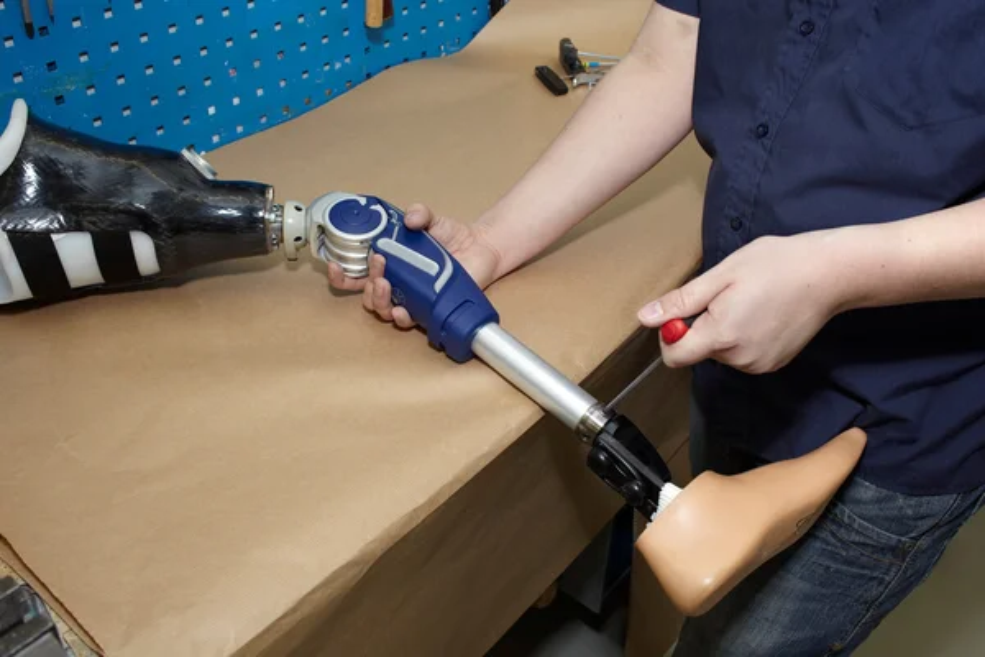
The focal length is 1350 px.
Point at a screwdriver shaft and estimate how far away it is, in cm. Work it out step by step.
Pixel: (634, 383)
Edge pixels: (606, 411), (662, 357)
Apparent span = sqrt((662 - 606)^2 + (411 - 357)^2) = 78 px
True span ≈ 7.8 cm
Depth = focal length * true span / apparent span = 1350 * 7.8 / 78 = 135.0 cm
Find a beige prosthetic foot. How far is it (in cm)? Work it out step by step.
Pixel: (741, 521)
Edge pixels: (657, 577), (864, 442)
Apparent span = sqrt((864 - 657)^2 + (577 - 442)^2) = 247 px
True span ≈ 21.8 cm
Depth = focal length * true span / apparent span = 1350 * 21.8 / 247 = 119.1 cm
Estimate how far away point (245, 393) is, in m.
1.327
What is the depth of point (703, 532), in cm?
118.5
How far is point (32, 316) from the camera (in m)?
1.397
